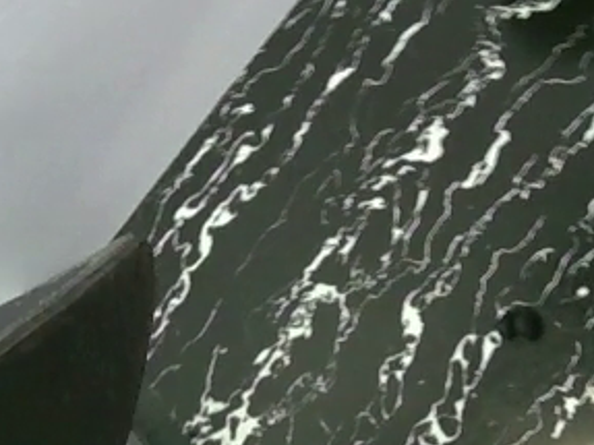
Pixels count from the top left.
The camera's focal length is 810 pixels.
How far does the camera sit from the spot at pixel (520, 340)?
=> approximately 20.5 inches
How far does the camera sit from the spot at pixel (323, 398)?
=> approximately 23.3 inches
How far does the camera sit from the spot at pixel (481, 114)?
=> approximately 23.8 inches
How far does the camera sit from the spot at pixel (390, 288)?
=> approximately 23.3 inches
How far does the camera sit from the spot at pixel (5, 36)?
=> approximately 27.1 inches
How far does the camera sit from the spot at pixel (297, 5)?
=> approximately 30.9 inches
